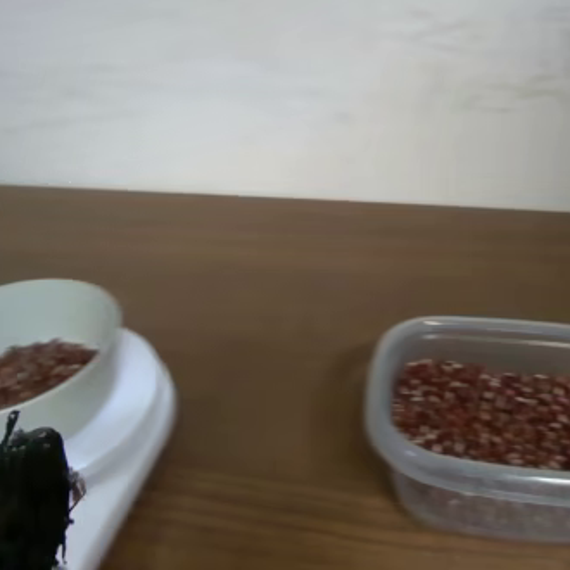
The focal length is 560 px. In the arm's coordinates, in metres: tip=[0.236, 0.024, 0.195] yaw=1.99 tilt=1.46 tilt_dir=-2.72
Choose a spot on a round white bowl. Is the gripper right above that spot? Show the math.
Round white bowl: at (28, 311)
Going straight down, the gripper lands: below the image
Offset right in the image ≈ -0.208 m
Offset up in the image ≈ 0.226 m
Image right, in the arm's axes = (cos(yaw), sin(yaw)) = (cos(1.99), sin(1.99)) = (-0.407, 0.913)
Image up, in the arm's axes = (-sin(yaw), cos(yaw)) = (-0.913, -0.407)
Move = offset right × image right + offset up × image up = -0.208 × (-0.407, 0.913) + 0.226 × (-0.913, -0.407) = (-0.122, -0.282) m
Target = tip + move = (0.236, 0.024) + (-0.122, -0.282) = (0.114, -0.258) m
Distance to move = √((-0.122)² + (-0.282)²) = 0.307 m
Lined up (within 0.02 m)? 0.307 ≥ 0.02, so no
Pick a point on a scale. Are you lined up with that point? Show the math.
Scale: at (113, 449)
Going straight down, the gripper lands: below the image
Offset right in the image ≈ -0.132 m
Offset up in the image ≈ 0.146 m
Image right, in the arm's axes = (cos(yaw), sin(yaw)) = (cos(1.99), sin(1.99)) = (-0.407, 0.913)
Image up, in the arm's axes = (-sin(yaw), cos(yaw)) = (-0.913, -0.407)
Move = offset right × image right + offset up × image up = -0.132 × (-0.407, 0.913) + 0.146 × (-0.913, -0.407) = (-0.080, -0.180) m
Target = tip + move = (0.236, 0.024) + (-0.080, -0.180) = (0.156, -0.156) m
Distance to move = √((-0.080)² + (-0.180)²) = 0.197 m
Lined up (within 0.02 m)? 0.197 ≥ 0.02, so no
